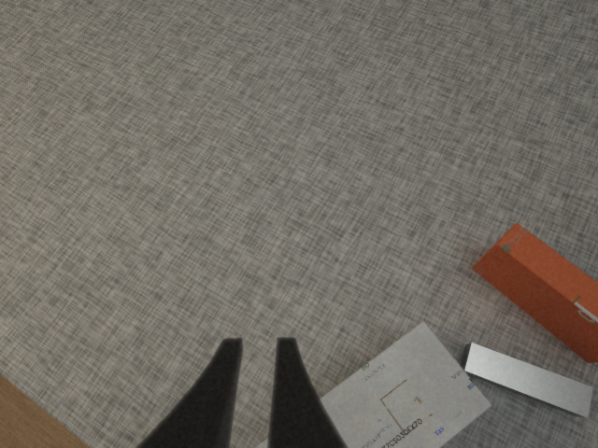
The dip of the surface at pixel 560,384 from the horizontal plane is 0 deg.
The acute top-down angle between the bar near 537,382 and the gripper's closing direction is 22 deg.
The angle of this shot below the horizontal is 68 deg.
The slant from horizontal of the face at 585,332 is 90 deg.
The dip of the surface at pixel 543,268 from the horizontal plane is 0 deg.
